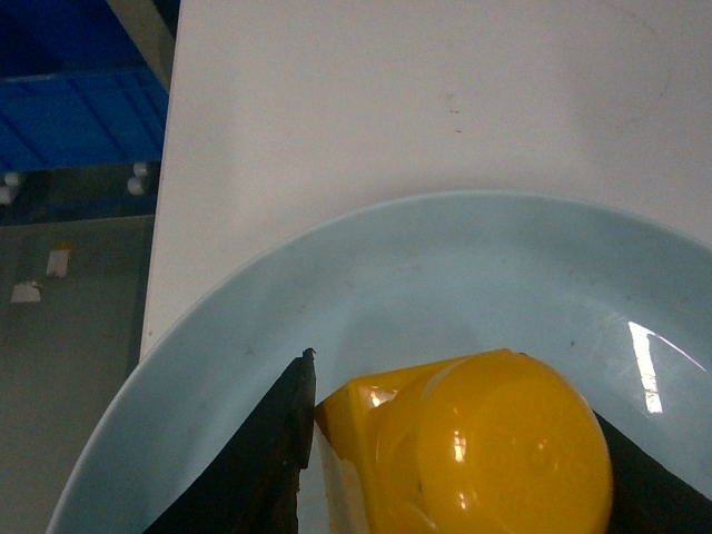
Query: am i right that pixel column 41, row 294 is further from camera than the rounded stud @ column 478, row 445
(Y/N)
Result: Y
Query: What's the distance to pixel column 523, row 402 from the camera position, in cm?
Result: About 6.2 centimetres
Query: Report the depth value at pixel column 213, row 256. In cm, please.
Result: About 13.7 centimetres
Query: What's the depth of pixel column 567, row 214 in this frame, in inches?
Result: About 4.6 inches
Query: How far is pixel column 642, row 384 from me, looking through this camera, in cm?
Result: About 11.3 centimetres
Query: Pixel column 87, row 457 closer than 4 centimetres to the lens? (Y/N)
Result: N
